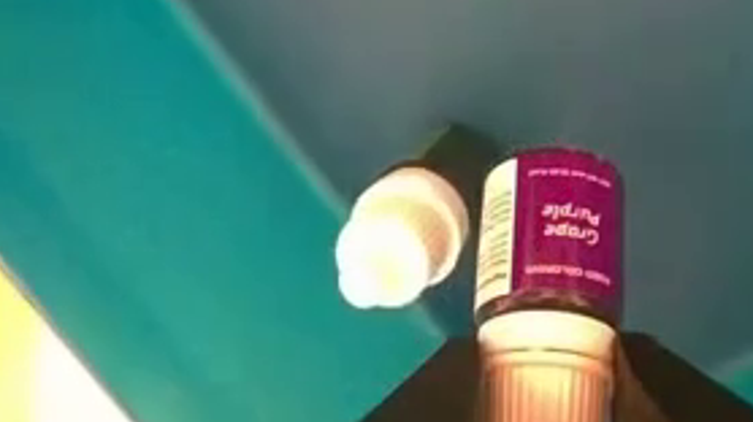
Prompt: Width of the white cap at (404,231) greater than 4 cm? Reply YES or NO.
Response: NO

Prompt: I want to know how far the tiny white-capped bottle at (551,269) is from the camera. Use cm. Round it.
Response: Somewhere near 10 cm.

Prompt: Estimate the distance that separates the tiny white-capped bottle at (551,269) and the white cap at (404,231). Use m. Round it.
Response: The distance is about 0.03 m.

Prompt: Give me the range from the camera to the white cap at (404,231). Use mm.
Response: It's roughly 123 mm from the lens.

